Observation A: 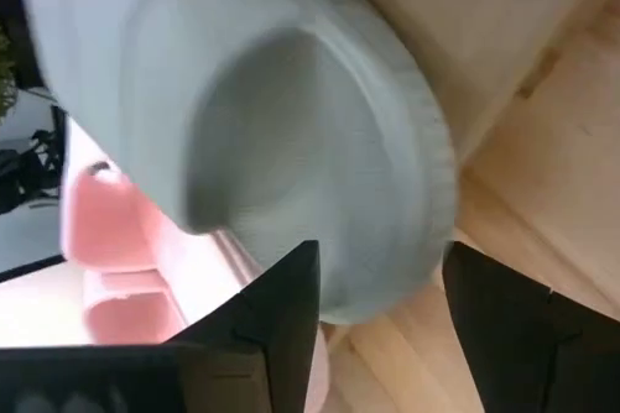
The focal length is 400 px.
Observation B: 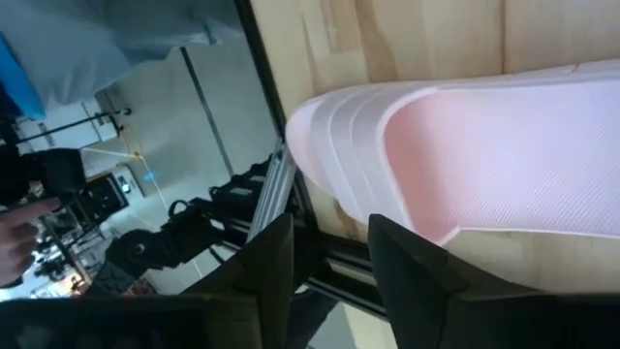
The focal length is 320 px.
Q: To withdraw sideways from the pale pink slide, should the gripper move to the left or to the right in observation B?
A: Left.
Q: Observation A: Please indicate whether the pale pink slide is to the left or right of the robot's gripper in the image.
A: Left.
